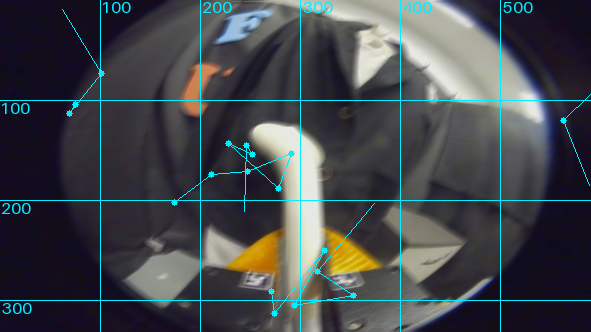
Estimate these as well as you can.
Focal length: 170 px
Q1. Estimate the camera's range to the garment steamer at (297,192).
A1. roughly 0.121 metres

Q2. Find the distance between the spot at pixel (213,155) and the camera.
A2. roughly 0.234 metres

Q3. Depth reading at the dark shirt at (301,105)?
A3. roughly 0.228 metres

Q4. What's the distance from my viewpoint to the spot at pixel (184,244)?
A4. roughly 0.852 metres

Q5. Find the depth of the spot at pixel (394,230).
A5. roughly 0.302 metres

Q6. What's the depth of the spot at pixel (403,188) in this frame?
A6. roughly 0.898 metres

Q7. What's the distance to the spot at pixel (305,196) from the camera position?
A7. roughly 0.120 metres

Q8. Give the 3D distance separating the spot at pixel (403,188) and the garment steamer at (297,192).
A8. roughly 1.056 metres

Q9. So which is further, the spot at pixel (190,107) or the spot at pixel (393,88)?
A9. the spot at pixel (190,107)

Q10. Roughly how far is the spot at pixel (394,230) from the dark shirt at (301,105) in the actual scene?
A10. roughly 0.358 metres

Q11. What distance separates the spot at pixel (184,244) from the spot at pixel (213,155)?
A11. roughly 1.154 metres

